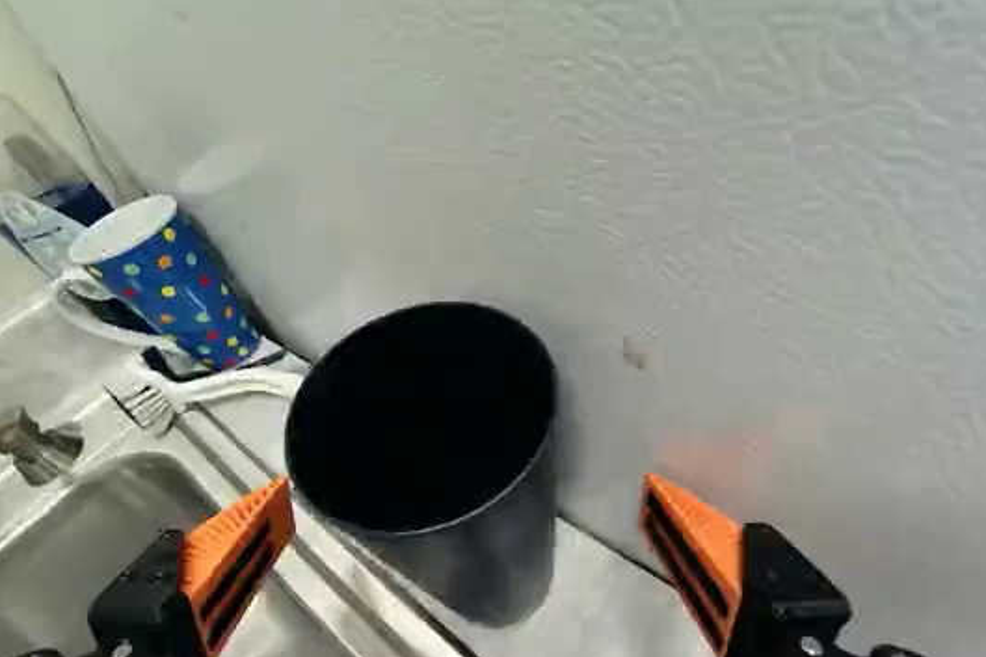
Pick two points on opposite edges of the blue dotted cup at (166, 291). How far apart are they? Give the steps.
True size ≈ 12.8 cm
Edges: (94, 333), (219, 262)
Size in pixels = √((219 − 94)² + (333 − 262)²) = 144 px
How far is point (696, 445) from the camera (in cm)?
14.9
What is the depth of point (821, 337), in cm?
9.7
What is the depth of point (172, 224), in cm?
34.1
